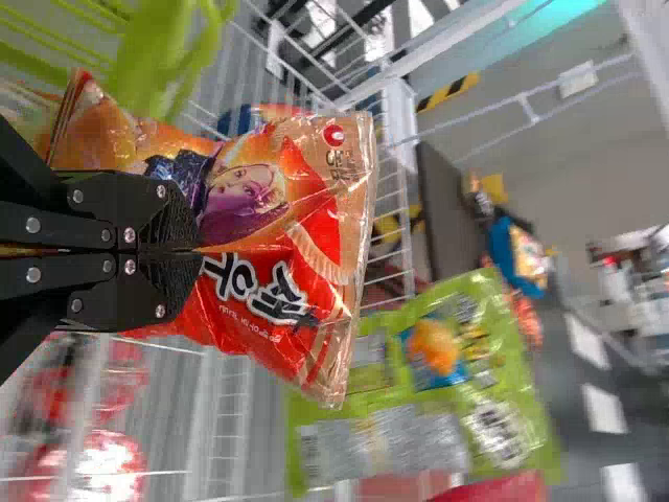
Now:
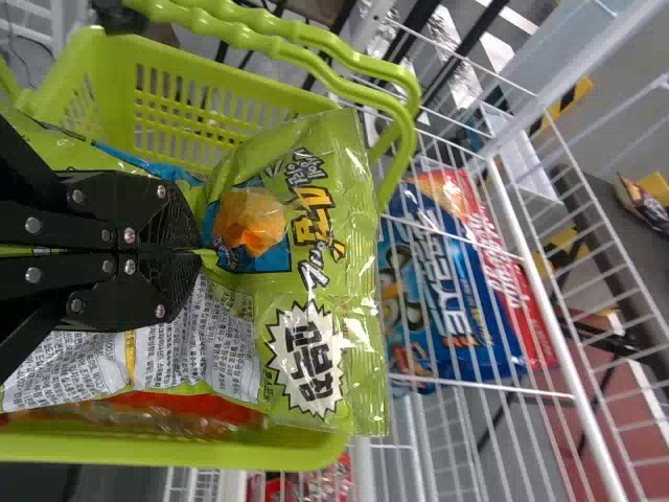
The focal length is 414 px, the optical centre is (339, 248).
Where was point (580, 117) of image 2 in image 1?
[459, 106]
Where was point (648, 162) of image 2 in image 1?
[495, 163]
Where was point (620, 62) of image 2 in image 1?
[503, 68]
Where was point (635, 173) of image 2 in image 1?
[485, 168]
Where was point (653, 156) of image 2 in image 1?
[500, 159]
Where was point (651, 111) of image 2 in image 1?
[510, 120]
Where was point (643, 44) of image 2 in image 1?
[523, 59]
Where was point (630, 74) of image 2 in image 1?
[507, 82]
